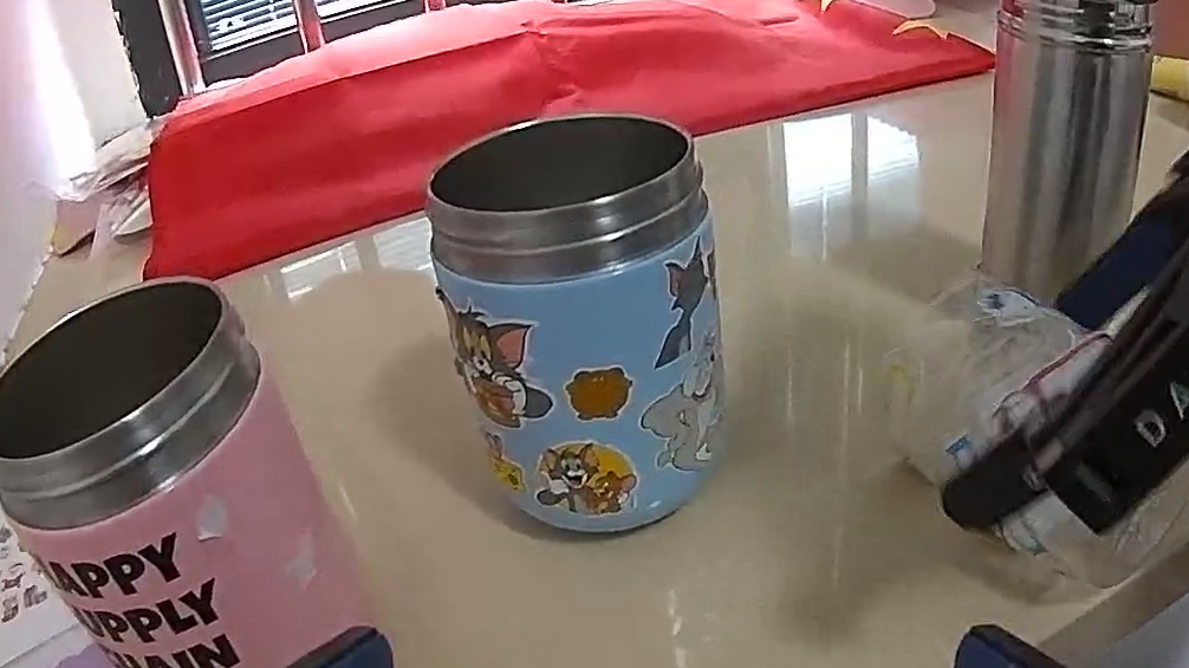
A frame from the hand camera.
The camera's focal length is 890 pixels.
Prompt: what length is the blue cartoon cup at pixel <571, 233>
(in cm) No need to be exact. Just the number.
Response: 13

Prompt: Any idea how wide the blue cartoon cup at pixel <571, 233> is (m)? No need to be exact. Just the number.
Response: 0.08

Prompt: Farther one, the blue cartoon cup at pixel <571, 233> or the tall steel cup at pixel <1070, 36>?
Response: tall steel cup

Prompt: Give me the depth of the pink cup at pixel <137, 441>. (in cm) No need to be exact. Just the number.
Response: 17

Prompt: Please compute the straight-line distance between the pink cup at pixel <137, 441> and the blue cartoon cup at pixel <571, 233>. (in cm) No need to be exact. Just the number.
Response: 11

